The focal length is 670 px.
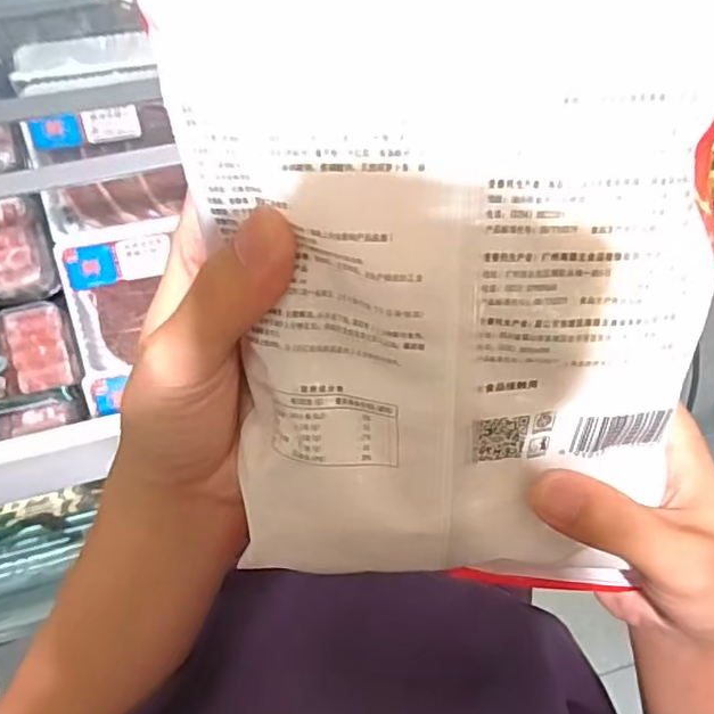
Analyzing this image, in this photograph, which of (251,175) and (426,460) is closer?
(251,175)

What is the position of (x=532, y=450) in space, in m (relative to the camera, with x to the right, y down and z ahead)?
(0.059, 0.032, 0.220)

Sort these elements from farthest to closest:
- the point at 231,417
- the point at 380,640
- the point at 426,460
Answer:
the point at 380,640 > the point at 231,417 > the point at 426,460

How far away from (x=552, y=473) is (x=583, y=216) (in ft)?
0.284

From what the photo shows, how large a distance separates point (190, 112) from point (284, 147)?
0.030 metres

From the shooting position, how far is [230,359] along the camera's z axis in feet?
0.771

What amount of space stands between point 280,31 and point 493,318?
0.302 ft

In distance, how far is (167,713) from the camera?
11.33 inches

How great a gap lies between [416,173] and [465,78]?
25 mm

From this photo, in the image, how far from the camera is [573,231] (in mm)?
184

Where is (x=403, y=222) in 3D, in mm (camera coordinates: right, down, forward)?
(13, -34, 186)

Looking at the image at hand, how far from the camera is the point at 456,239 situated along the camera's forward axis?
0.185 m

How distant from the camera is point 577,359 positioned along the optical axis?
0.197m

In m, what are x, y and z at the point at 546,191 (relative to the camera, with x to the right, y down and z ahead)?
(0.050, -0.041, 0.181)

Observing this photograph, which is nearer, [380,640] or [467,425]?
[467,425]

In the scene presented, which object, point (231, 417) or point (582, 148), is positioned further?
point (231, 417)

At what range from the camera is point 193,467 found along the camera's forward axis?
0.833 ft

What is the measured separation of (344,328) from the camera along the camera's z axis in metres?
0.211

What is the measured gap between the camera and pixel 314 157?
18.8 cm

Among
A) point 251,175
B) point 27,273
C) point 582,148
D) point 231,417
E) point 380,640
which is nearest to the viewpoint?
point 582,148

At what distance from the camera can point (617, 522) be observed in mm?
221

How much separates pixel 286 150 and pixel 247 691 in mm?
232

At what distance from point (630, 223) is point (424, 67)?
66 mm
